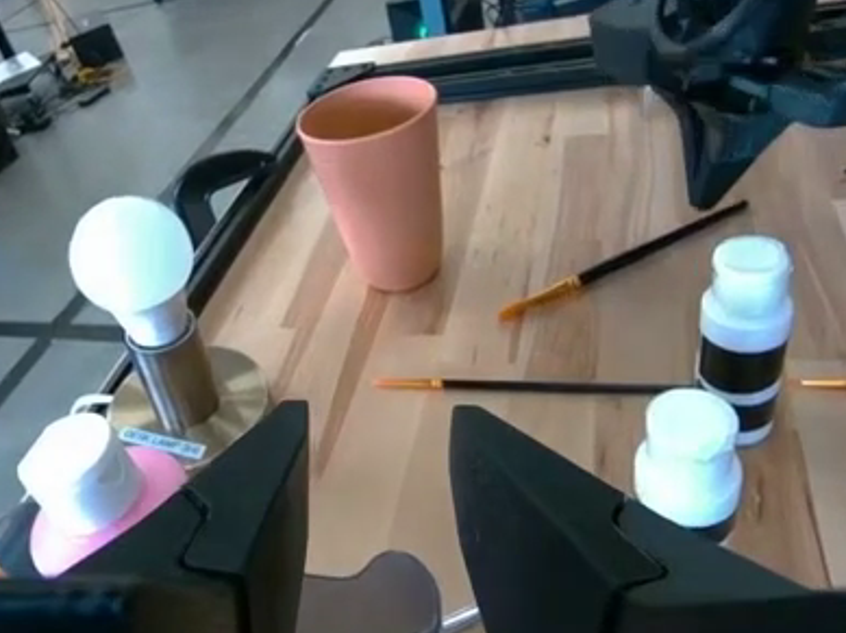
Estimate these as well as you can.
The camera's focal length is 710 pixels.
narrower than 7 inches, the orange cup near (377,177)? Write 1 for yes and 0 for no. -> 1
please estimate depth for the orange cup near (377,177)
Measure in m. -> Looks like 0.411 metres.
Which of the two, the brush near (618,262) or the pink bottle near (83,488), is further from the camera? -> The farther one is the brush.
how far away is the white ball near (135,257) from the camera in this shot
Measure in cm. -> About 32.9 centimetres from the camera.
